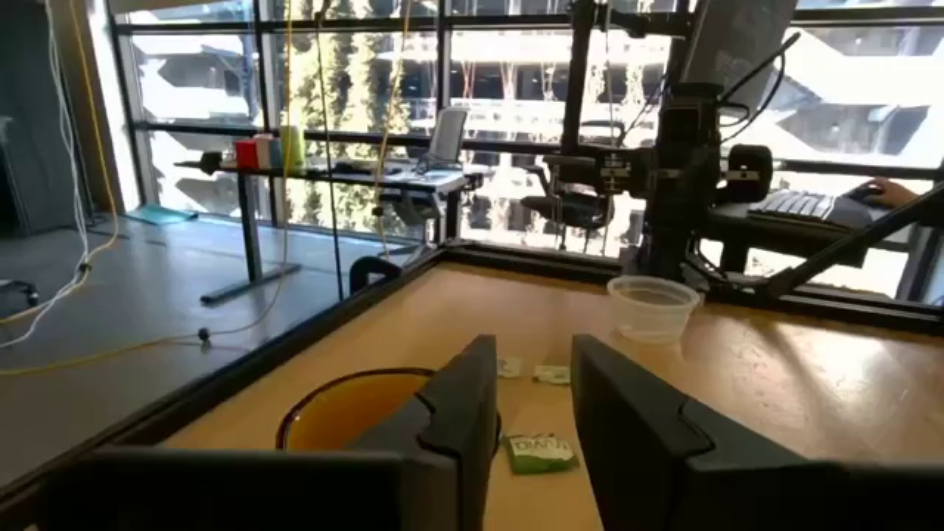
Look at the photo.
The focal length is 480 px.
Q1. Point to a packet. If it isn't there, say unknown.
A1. (542, 452)

